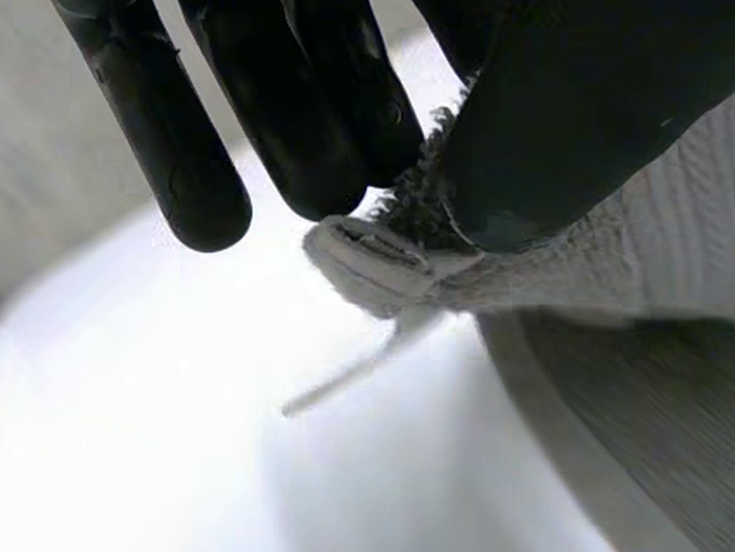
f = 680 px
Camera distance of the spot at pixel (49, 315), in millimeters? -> 612 millimeters.
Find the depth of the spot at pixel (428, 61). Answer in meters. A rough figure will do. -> 0.66 meters.
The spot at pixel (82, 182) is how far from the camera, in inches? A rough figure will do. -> 26 inches.
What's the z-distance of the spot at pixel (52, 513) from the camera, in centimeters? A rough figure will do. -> 40 centimeters.
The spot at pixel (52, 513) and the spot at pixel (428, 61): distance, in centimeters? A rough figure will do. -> 49 centimeters.
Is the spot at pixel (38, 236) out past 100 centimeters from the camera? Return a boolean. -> False
